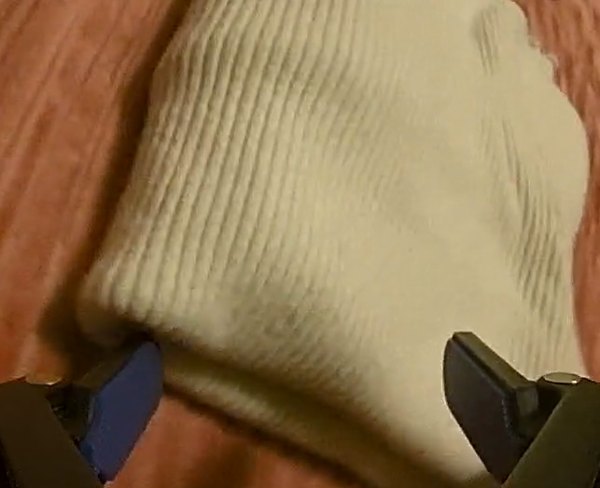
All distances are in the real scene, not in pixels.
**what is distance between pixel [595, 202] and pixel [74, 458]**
0.457 meters

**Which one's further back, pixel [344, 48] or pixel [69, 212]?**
pixel [344, 48]

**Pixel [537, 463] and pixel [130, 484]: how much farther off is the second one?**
0.082 meters

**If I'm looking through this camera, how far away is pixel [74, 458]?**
0.081 meters

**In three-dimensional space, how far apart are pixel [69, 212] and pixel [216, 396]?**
0.061 meters

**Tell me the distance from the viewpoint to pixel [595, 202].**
0.467 meters

